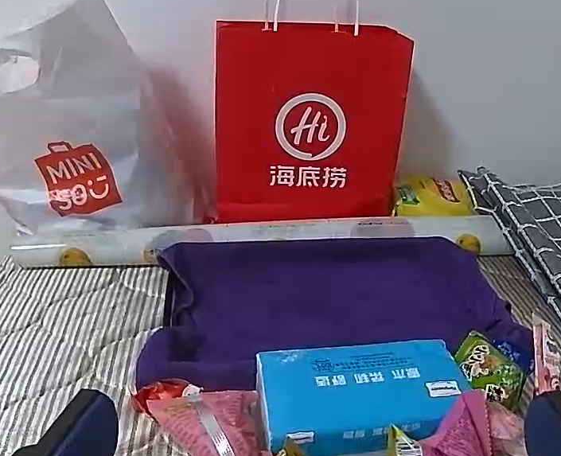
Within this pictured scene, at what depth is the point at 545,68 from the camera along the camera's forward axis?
66.3cm

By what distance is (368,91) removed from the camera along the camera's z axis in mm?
555

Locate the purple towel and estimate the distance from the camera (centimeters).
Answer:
(331, 298), 52.1 centimeters

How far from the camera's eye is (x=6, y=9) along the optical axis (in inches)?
21.67

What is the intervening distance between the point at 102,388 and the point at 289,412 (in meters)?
0.18

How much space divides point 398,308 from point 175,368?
0.814 feet

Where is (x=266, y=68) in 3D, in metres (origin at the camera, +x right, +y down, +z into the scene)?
(-0.017, -0.182, 0.540)

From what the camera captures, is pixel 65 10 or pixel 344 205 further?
pixel 344 205

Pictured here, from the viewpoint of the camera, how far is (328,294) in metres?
0.52

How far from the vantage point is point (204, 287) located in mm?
526

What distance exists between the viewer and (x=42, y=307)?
494 mm

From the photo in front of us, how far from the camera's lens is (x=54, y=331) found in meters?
0.46

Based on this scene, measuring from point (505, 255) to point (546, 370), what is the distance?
11.40 inches

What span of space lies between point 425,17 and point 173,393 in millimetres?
572

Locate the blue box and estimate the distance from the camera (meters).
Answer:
[358, 397], 0.320 meters

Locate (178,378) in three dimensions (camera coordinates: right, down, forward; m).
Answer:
(-0.083, 0.119, 0.372)

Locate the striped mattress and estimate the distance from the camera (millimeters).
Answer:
(29,339), 444 millimeters

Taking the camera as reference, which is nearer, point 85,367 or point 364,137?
point 85,367

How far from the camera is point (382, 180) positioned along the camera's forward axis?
613 mm

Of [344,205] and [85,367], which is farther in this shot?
[344,205]
